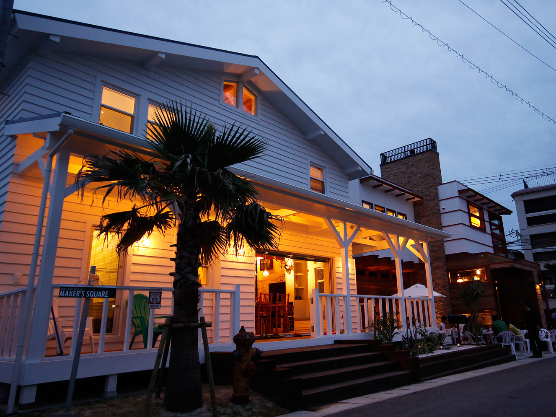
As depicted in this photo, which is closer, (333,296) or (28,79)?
(28,79)

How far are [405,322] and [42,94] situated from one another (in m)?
9.18

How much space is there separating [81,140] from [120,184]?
148 centimetres

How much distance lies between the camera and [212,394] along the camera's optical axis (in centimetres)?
488

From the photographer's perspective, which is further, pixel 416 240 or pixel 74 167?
pixel 416 240

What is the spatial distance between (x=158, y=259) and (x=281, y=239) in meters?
3.44

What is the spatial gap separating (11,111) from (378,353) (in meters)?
8.44

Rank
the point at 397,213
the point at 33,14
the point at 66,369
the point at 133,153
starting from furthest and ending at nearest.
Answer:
1. the point at 397,213
2. the point at 33,14
3. the point at 133,153
4. the point at 66,369

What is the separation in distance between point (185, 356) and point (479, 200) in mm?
20964

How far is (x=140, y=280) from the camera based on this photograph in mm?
8402

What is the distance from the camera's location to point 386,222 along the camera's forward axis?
433 inches

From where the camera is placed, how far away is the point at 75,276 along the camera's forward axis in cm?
767

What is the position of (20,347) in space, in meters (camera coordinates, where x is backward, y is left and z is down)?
(-5.15, 3.15, 1.70)

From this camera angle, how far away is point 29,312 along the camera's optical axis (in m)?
5.41

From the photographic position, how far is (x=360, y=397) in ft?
21.2

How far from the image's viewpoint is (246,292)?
9.95 metres

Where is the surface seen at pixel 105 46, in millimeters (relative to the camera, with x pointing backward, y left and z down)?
(-8591, 3513, -3300)

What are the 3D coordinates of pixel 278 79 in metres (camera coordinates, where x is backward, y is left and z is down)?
(-11.62, -0.02, -3.55)

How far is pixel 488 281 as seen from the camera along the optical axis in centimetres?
1757

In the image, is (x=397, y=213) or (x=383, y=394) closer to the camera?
(x=383, y=394)

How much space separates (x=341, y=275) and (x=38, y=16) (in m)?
9.72

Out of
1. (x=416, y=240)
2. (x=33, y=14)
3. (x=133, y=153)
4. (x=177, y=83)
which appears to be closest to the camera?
(x=133, y=153)

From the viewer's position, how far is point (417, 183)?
2201cm
